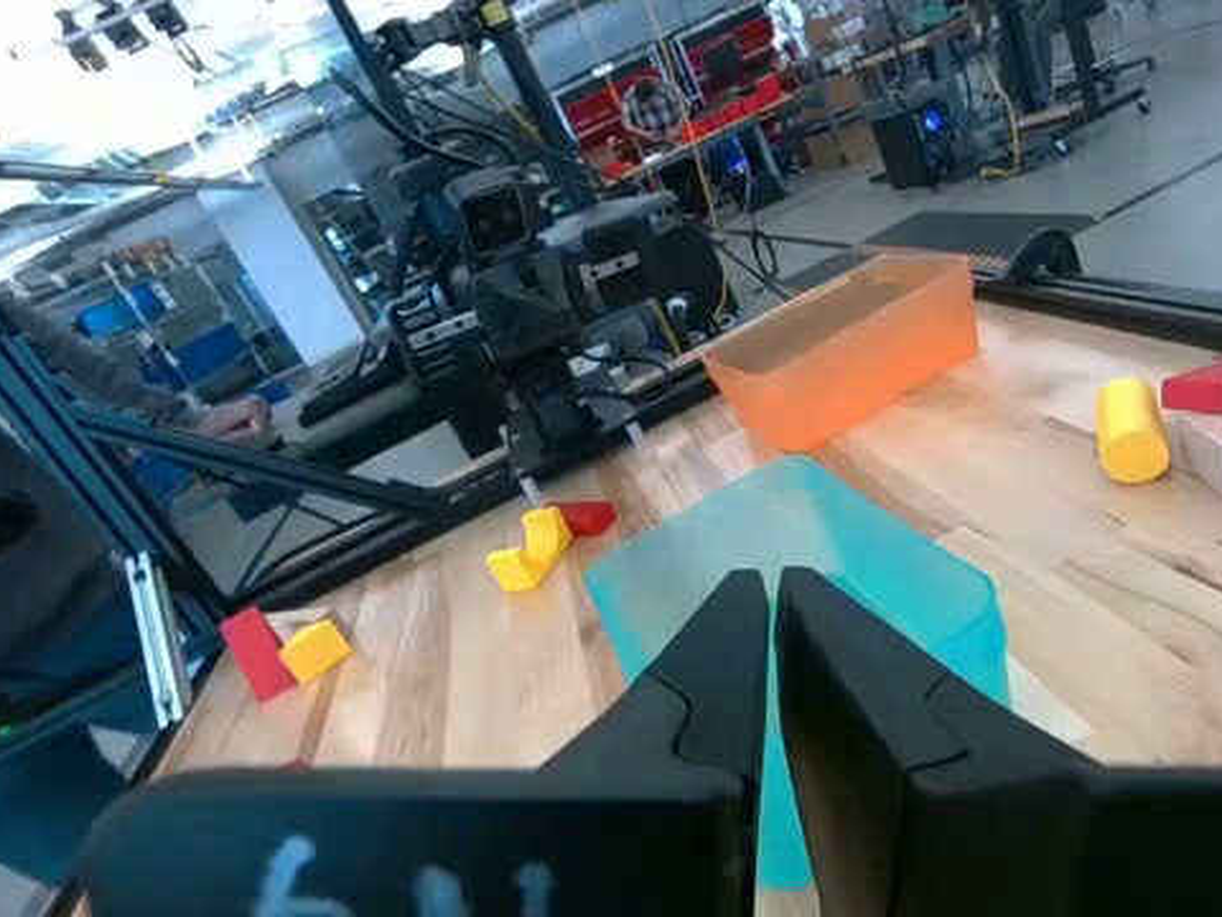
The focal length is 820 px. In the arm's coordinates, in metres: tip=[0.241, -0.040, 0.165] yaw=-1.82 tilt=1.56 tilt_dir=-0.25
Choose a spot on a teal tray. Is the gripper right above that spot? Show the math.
Teal tray: at (787, 518)
Going straight down, the gripper lands: below the picture
Offset right in the picture: about -0.017 m
Offset up in the picture: about 0.300 m
Picture right, in the arm's axes = (cos(yaw), sin(yaw)) = (cos(-1.82), sin(-1.82)) = (-0.247, -0.969)
Picture up, in the arm's axes = (-sin(yaw), cos(yaw)) = (0.969, -0.247)
Move = offset right * picture right + offset up * picture up = -0.017 * (-0.247, -0.969) + 0.300 * (0.969, -0.247) = (0.295, -0.058) m
Target = tip + move = (0.241, -0.040) + (0.295, -0.058) = (0.536, -0.098) m
Length of the move = sqrt(0.295^2 + (-0.058)^2) = 0.301 m
Lined up (within 0.02 m)? 0.301 >= 0.02, so no
